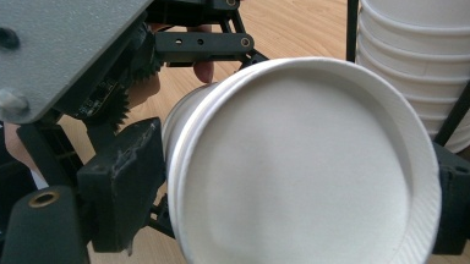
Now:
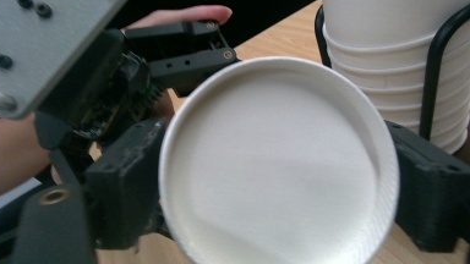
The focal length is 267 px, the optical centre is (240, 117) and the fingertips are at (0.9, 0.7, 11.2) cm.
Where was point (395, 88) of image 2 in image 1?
[435, 78]
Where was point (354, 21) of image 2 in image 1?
out of view
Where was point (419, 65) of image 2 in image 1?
out of view
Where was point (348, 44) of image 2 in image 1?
[391, 17]
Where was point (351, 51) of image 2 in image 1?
[393, 27]
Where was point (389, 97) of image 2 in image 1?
[424, 86]
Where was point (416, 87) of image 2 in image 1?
[460, 80]
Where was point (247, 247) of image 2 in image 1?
out of view
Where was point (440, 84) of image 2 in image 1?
out of view
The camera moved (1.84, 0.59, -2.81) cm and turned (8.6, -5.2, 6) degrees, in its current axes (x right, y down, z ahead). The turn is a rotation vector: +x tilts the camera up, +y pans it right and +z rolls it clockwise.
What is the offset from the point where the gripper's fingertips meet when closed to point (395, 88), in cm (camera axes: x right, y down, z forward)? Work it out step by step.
Same point in image 1: (435, 78)
Lens distortion: small
With the camera's turn undone = (435, 78) rotated by (-8.6, 5.2, -6) degrees = (468, 94)
Parallax in x = 468 - 395 = 73 px
Pixels from centre = 468 - 240 = 228 px
Depth = (focal length * move right - pixels from centre * move ahead) / parallax = (267 * 1.84 - 228 * (-2.81)) / 73 = (491.28 - (-640.68)) / 73 = 1131.96 / 73 = 15.5 cm
Right of the camera = (x - centre x) * depth / focal length = (395 - 240) * 15.5 / 267 = 9.0 cm
Down from the camera = (y - centre y) * depth / focal length = (88 - 117) * 15.5 / 267 = -1.7 cm
Offset = (right, down, depth) - fingertips = (9.0, -1.7, 15.5) - (0.9, 0.7, 11.2) = (8.1, -2.4, 4.3) cm
Between the fingers? no
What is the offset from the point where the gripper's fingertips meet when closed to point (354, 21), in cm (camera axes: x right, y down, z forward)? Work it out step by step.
Same point in image 1: out of view, so can't triangulate
Estimated depth ~ 14.7 cm
Right of the camera = (x - centre x) * depth / focal length = (354 - 240) * 14.7 / 267 = 6.3 cm
Down from the camera = (y - centre y) * depth / focal length = (21 - 117) * 14.7 / 267 = -5.3 cm
Offset = (right, down, depth) - fingertips = (6.3, -5.3, 14.7) - (0.9, 0.7, 11.2) = (5.4, -6.0, 3.5) cm
Between the fingers? no
